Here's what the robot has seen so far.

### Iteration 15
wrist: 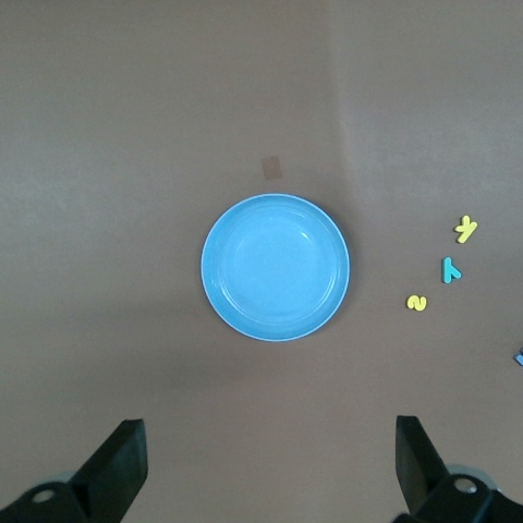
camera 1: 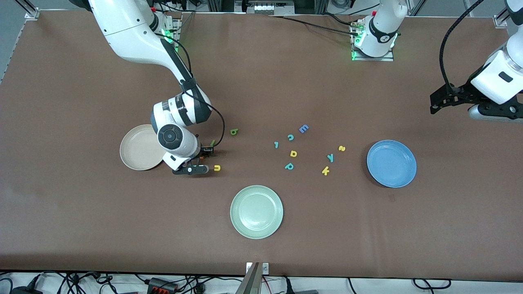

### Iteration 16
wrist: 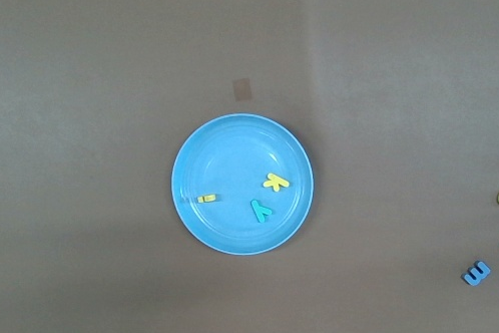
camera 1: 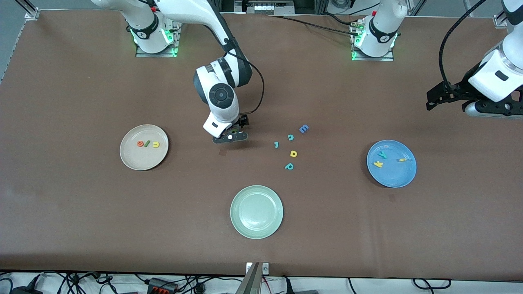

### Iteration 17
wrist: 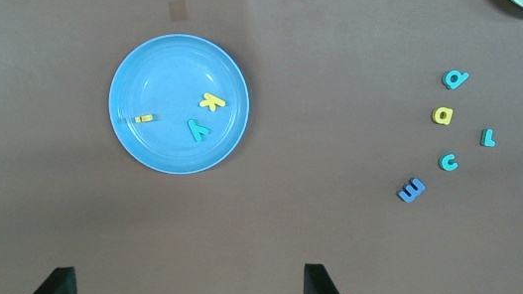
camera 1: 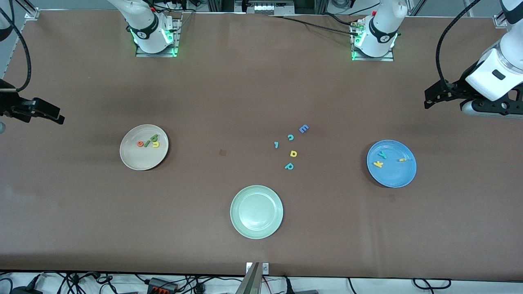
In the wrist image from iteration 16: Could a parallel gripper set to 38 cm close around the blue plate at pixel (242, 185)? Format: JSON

{"answer": true}

